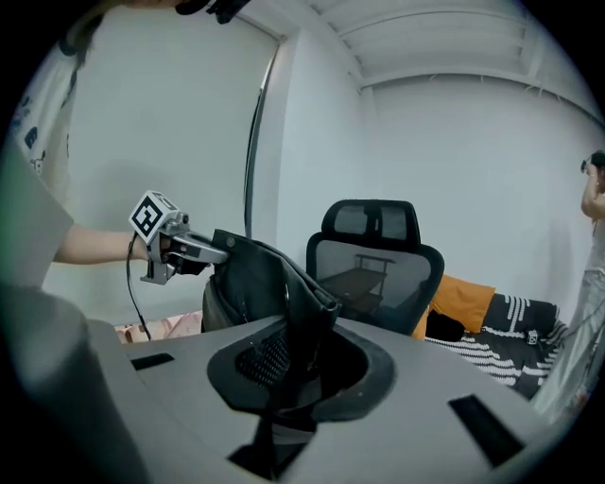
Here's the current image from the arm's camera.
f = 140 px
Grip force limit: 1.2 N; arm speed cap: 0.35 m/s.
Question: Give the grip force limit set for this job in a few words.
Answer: 1.2 N

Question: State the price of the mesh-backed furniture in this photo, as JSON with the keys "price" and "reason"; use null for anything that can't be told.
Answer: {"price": null, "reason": "The photo doesn't show what it cost."}

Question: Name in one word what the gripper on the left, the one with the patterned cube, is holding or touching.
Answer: Bag

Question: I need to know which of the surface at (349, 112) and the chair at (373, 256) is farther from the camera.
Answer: The surface at (349, 112) is further away.

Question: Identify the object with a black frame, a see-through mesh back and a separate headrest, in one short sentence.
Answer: It is an office chair.

